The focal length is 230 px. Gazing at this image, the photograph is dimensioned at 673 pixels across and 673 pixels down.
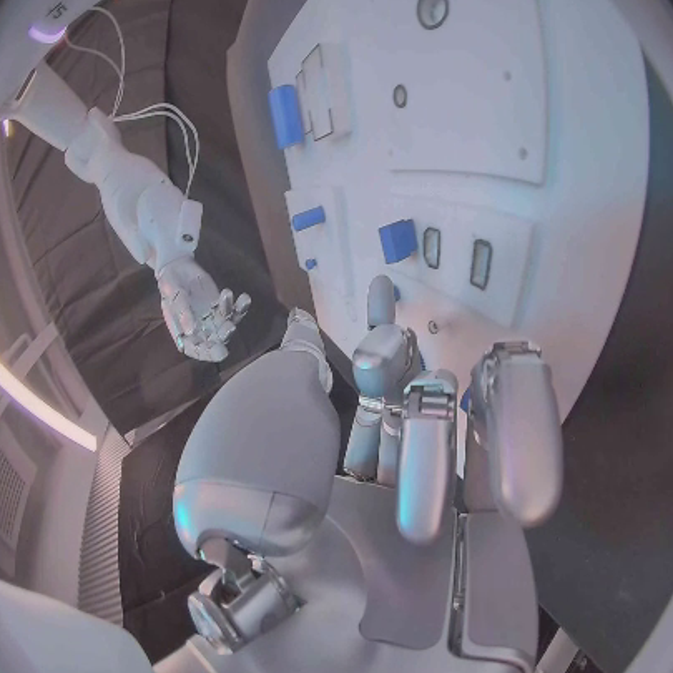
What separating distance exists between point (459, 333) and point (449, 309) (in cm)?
1.6

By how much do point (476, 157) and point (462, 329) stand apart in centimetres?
9.6

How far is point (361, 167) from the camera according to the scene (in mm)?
179

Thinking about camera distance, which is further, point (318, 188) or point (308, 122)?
point (318, 188)

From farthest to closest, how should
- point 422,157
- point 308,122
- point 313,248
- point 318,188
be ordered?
point 313,248, point 318,188, point 308,122, point 422,157

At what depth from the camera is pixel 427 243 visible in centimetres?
14.5

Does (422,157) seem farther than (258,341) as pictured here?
No

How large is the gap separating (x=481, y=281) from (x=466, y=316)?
3.1 centimetres

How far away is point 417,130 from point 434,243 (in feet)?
0.198

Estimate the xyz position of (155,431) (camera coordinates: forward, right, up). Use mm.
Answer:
(1010, -1049, -424)

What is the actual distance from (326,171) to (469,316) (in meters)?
0.192

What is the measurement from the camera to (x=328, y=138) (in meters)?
0.202

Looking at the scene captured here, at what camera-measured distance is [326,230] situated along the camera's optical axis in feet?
0.880

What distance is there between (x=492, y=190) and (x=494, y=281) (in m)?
0.041

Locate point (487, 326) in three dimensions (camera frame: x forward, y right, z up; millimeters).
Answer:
(130, 100, 6)

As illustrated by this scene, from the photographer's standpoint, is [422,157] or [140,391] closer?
[422,157]

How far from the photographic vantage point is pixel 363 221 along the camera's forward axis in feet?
0.684

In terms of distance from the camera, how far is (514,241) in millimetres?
92

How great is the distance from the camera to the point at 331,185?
0.230 metres

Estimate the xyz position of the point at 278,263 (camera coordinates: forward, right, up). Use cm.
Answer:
(62.2, -16.6, 16.8)

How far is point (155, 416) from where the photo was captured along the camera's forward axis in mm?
1010

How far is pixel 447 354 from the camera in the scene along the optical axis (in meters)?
0.177

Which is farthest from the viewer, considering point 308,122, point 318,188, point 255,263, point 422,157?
point 255,263
